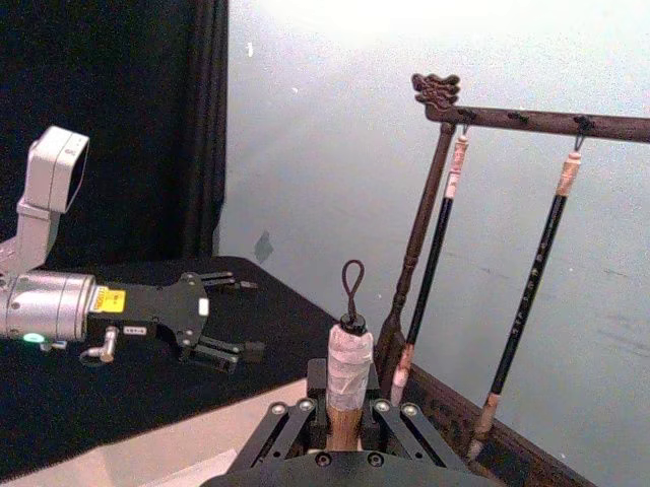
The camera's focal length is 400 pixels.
Q1. Depth reading at the thick wooden-handled brush? Report lengths in inches. Number only.
A1. 4.8

Q2. Find the black curtain and give the pixel.
A2. x=103, y=82

